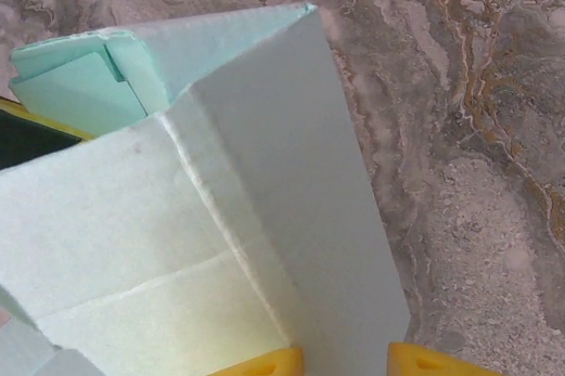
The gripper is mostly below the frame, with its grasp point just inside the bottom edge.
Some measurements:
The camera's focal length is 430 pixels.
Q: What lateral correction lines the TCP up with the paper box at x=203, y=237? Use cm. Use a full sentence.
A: Centering the tool tip on the paper box at x=203, y=237 calls for a sideways translation of 2.7 centimeters to the left.
